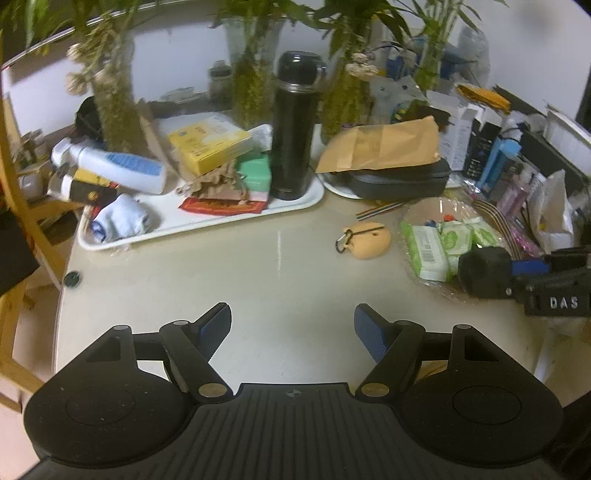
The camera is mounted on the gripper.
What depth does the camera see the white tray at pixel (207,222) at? Maybe 38.5cm.
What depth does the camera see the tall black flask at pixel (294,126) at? Maybe 36.4cm.
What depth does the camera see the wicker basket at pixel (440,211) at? Maybe 45.5cm.
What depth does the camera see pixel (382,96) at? Maybe 58.7cm.
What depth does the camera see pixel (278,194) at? Maybe 45.0cm.
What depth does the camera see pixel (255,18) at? Maybe 31.4cm.
